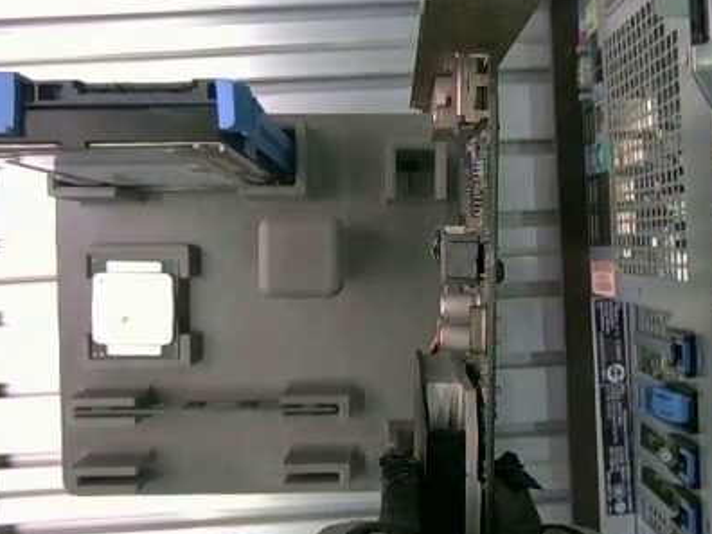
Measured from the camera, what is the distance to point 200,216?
0.398 m

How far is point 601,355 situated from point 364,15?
229mm

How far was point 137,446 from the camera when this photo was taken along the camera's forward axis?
404 millimetres

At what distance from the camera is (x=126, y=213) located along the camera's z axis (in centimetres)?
39.9

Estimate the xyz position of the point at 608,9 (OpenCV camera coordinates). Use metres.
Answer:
(0.119, -0.121, 0.322)

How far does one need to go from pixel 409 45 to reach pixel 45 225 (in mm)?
227

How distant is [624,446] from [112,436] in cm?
28.2

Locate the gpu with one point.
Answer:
(462,279)

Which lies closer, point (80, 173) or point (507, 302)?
point (80, 173)

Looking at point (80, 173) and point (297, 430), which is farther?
point (297, 430)

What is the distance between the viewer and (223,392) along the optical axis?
1.315 ft

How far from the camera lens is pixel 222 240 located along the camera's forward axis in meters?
0.398

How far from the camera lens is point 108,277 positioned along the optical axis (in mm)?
387

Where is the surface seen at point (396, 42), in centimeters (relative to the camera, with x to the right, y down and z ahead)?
(2.3, -12.6, 39.4)

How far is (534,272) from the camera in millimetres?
395

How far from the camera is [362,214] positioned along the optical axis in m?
0.395

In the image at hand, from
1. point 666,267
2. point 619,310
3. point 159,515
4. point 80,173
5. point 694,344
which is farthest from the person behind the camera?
point 159,515

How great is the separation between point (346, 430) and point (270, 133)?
179 millimetres
